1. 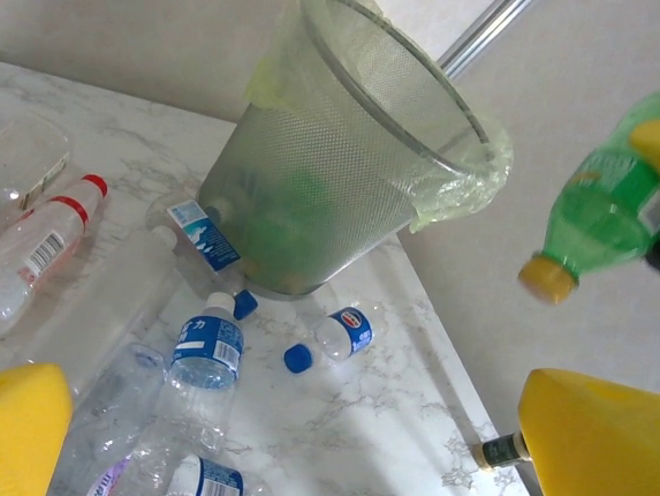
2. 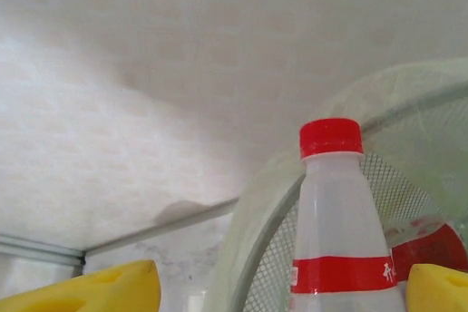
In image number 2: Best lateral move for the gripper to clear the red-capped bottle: left.
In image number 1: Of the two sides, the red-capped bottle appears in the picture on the left.
